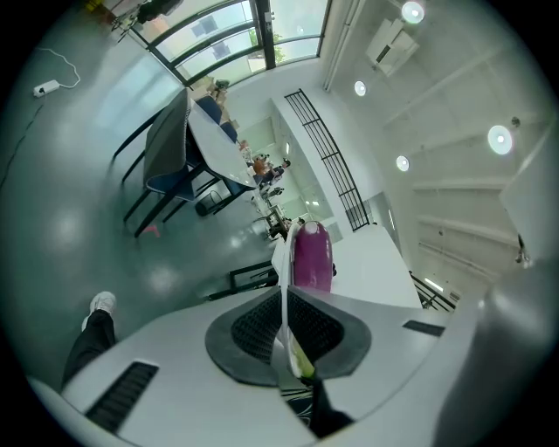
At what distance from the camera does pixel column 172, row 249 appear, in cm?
91.3 centimetres

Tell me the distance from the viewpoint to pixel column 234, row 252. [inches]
74.5 inches

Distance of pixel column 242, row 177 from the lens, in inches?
43.1 inches

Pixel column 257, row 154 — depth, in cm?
819.5 centimetres

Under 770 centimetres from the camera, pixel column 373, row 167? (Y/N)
Y

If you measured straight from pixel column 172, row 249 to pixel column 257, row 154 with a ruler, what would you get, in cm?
876.4 centimetres

